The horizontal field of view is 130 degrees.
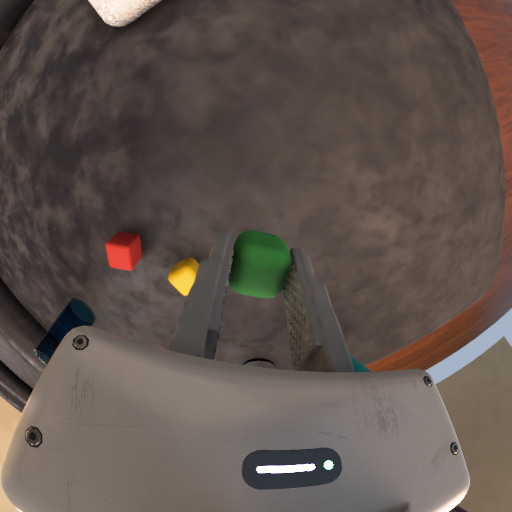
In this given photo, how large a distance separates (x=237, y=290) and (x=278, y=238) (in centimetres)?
3.8

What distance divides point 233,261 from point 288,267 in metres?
0.03

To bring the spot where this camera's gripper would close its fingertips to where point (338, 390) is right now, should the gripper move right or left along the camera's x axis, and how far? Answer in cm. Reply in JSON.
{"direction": "right", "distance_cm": 1.7}

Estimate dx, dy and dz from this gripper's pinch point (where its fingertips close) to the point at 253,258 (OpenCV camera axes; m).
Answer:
(-0.003, 0.007, -0.034)

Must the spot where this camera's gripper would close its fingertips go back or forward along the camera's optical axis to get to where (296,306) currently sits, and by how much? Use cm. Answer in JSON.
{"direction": "back", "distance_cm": 4.6}

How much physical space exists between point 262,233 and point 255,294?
0.04 m

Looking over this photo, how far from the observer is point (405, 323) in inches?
13.09

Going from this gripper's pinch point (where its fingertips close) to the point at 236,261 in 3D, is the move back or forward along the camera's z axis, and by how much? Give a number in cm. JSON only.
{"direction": "back", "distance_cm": 3.1}

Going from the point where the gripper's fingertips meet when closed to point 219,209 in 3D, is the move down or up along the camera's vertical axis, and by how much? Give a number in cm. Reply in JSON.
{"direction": "up", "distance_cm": 4.3}

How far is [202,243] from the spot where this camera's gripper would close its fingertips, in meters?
0.12

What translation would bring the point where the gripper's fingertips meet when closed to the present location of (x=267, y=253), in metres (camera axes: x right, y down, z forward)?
(0.004, 0.005, -0.033)

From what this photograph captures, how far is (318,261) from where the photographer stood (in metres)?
0.26

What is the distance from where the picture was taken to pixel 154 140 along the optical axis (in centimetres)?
19.1

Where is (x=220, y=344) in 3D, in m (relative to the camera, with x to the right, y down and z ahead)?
(-0.059, 0.146, 0.349)

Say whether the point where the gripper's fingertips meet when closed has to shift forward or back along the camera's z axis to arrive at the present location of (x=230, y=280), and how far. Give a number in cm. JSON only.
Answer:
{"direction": "back", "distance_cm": 2.4}

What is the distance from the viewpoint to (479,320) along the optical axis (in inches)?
64.58

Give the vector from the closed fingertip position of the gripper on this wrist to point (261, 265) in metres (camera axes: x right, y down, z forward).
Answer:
(0.001, 0.011, -0.033)

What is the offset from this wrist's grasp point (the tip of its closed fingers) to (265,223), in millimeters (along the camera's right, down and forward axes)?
(8, -29, 93)

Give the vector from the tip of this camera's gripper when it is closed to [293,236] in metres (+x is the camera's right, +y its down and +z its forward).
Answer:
(0.039, -0.015, 0.101)

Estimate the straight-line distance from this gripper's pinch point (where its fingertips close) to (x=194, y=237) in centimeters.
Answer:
12.6
